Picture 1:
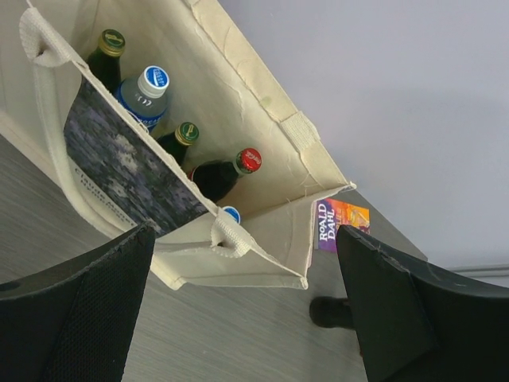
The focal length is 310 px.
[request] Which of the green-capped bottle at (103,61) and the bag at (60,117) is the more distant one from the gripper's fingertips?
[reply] The green-capped bottle.
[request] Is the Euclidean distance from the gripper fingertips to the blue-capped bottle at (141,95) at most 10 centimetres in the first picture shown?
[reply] No.
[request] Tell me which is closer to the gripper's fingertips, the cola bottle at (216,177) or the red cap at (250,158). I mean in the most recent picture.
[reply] The red cap.
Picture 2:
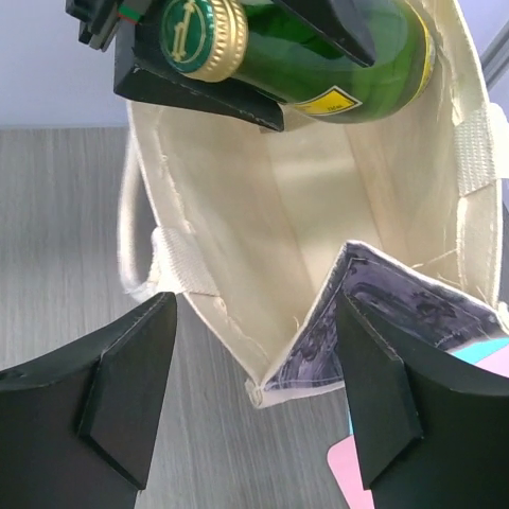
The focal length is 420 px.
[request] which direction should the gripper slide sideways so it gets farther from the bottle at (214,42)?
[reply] Right.
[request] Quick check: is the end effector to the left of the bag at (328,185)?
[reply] Yes.
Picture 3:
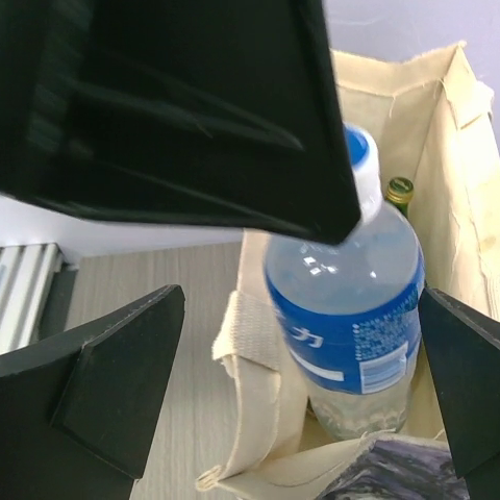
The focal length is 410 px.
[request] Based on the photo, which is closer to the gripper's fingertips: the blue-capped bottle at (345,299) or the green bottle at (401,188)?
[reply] The blue-capped bottle.
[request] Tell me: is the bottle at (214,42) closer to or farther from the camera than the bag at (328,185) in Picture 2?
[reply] Closer.
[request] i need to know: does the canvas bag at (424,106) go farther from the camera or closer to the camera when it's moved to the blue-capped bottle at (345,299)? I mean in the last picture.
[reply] Closer.
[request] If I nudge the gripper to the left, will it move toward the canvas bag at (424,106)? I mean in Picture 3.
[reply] No.
